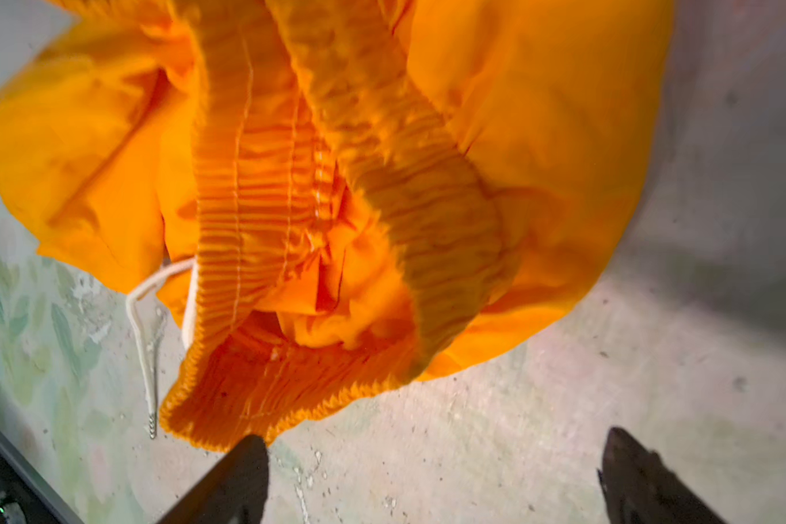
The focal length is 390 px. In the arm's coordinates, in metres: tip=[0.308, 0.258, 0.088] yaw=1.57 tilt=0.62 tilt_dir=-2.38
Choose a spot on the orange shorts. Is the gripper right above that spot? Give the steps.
Orange shorts: pixel (524, 77)
Going straight down, the gripper lands at: (495, 359)
Error right in the picture ≈ 0.016 m
Error up in the picture ≈ 0.093 m
Picture right, in the arm's axes = (cos(yaw), sin(yaw)) = (cos(1.57), sin(1.57)) = (0.001, 1.000)
Picture up, in the arm's axes = (-sin(yaw), cos(yaw)) = (-1.000, 0.001)
Move = error right × picture right + error up × picture up = 0.016 × (0.001, 1.000) + 0.093 × (-1.000, 0.001) = (-0.093, 0.016) m
New position = tip + move = (0.308, 0.258) + (-0.093, 0.016) = (0.215, 0.274) m
Distance to move = √((-0.093)² + 0.016²) = 0.094 m
Lined up (within 0.02 m)? 0.094 ≥ 0.02, so no
